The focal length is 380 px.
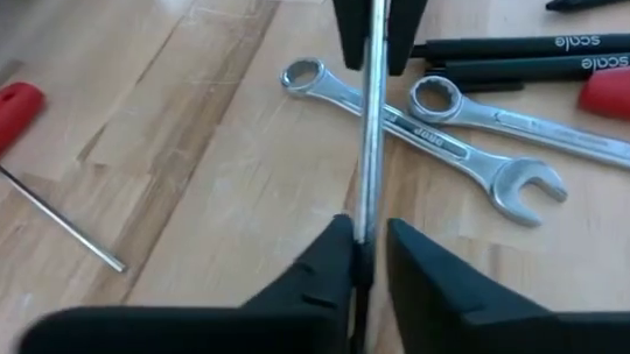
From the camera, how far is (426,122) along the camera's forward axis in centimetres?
16.4

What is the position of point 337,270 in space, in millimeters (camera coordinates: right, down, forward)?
(4, 18, 72)

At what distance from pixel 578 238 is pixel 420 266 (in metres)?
0.10

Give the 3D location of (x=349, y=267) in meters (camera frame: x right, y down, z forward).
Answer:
(0.007, 0.018, 0.077)

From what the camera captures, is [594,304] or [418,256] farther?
[594,304]

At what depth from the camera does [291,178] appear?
6.51 inches

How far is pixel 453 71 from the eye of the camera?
0.17m

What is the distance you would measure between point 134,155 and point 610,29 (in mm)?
243

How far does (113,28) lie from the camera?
0.771 feet

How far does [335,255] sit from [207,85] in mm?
150

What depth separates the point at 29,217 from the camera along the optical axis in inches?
6.83

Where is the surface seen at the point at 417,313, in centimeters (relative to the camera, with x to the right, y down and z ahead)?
(2.0, 2.7, 7.4)

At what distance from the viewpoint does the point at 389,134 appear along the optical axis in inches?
6.51

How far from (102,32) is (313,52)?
0.14 metres

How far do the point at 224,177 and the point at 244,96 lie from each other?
0.05 meters

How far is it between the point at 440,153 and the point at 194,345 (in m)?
0.14

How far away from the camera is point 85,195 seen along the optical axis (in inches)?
6.92

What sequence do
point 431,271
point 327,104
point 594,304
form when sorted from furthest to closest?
point 327,104
point 594,304
point 431,271

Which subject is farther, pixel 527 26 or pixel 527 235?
pixel 527 26

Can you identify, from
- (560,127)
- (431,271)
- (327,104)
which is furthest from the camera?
(327,104)

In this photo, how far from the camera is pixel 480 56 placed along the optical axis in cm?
17.2

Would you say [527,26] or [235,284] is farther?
[527,26]

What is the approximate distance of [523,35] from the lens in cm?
18.4
